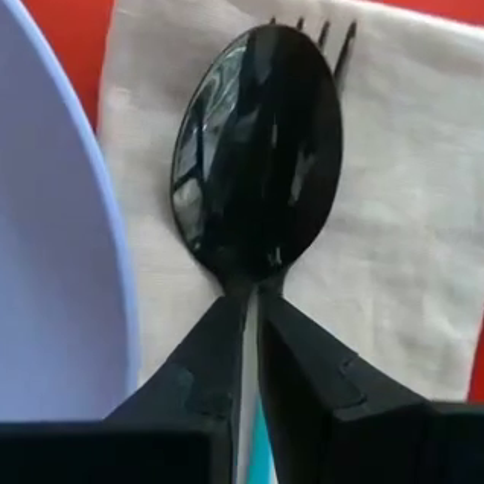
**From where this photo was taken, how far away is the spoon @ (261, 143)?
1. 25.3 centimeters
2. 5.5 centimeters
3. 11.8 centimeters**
3

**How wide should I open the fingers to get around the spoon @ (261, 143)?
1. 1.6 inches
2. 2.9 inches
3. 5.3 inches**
1

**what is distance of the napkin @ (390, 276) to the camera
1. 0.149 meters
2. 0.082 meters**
1

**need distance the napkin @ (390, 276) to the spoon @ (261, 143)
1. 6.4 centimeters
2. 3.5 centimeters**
1

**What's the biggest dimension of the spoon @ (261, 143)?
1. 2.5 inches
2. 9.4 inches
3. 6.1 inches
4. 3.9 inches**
1

